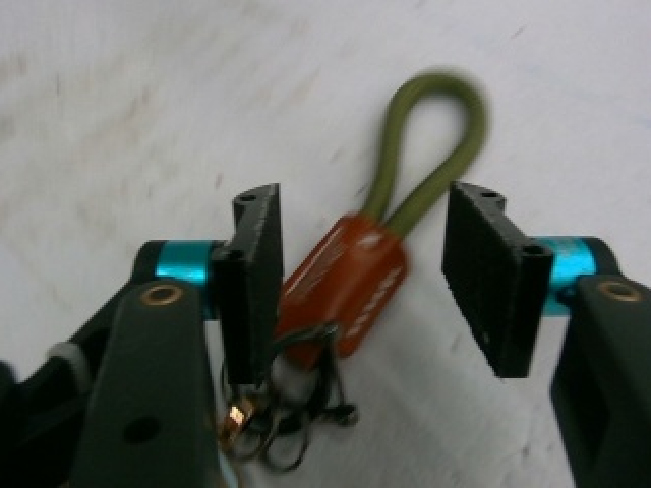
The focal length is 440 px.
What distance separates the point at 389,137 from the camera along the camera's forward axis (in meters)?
0.14

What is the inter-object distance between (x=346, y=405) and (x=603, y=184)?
10.0cm

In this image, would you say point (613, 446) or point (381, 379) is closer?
point (613, 446)

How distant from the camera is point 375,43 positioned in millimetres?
162

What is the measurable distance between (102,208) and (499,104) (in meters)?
0.13

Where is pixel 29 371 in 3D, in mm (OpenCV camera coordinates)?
(-79, 34, 118)

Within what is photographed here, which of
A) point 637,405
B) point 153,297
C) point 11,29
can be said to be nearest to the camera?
point 637,405

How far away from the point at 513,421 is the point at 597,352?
5.0cm

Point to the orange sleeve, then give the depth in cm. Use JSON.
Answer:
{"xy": [342, 279], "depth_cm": 10.8}

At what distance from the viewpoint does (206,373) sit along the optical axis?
62 millimetres

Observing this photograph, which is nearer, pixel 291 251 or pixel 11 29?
pixel 291 251

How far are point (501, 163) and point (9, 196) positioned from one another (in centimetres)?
15.7

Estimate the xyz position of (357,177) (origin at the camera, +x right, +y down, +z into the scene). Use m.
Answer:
(0.010, -0.021, 0.137)

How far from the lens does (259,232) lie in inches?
3.44

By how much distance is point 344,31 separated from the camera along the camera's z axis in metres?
0.17

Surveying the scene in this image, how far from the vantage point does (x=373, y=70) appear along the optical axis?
157 millimetres

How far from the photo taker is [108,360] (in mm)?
61

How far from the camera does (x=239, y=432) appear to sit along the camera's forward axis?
10.6cm
